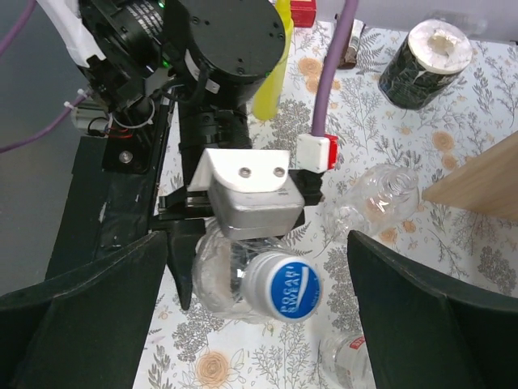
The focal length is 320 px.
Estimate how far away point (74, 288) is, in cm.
8.1
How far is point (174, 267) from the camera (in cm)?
23.2
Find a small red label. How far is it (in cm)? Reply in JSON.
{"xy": [357, 344], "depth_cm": 33.3}
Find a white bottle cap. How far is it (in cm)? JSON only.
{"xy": [281, 287], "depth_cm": 13.8}
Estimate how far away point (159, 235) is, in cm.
13.9
